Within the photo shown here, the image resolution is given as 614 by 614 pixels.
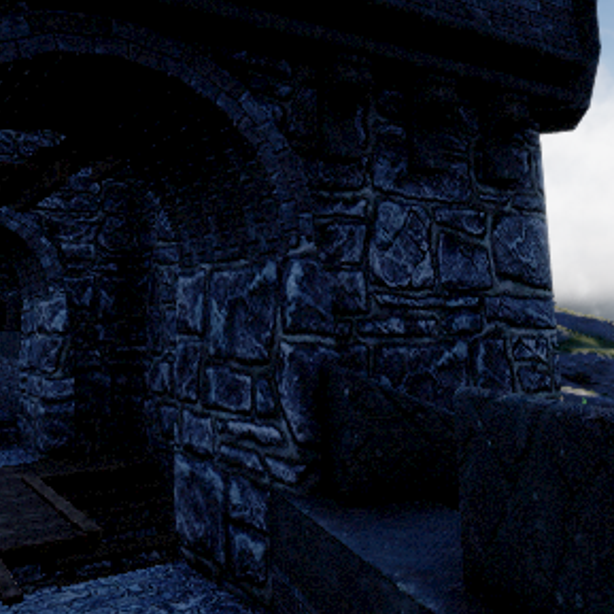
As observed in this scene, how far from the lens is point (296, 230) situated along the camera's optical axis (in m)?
5.40

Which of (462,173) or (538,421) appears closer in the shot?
(538,421)

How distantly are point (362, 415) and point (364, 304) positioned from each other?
48.1 inches

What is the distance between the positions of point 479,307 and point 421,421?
76.8 inches

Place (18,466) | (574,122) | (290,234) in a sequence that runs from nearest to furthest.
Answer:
(290,234) → (574,122) → (18,466)

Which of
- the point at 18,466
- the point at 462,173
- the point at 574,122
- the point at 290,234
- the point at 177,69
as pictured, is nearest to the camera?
the point at 177,69

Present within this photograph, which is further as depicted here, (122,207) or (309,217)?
(122,207)

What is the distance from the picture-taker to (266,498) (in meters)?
5.60

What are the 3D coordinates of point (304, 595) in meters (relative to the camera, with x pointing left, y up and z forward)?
(0.01, -1.85, 4.81)

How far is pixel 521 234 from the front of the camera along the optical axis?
7.00 m

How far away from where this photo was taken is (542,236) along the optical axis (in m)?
7.23

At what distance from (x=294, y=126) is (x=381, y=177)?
0.98 metres

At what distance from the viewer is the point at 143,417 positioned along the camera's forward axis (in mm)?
12465

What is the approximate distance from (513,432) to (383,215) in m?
3.30

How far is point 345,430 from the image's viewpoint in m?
4.88

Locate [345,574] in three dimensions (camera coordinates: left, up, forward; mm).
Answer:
(-219, -1479, 4130)

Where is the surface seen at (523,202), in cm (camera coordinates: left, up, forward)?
(-227, 112, 704)

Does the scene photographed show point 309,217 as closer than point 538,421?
No

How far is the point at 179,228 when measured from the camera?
273 inches

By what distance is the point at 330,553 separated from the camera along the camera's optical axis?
4.34m

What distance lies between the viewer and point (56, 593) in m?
6.27

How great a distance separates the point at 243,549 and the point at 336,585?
6.01 ft

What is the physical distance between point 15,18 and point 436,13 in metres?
3.47
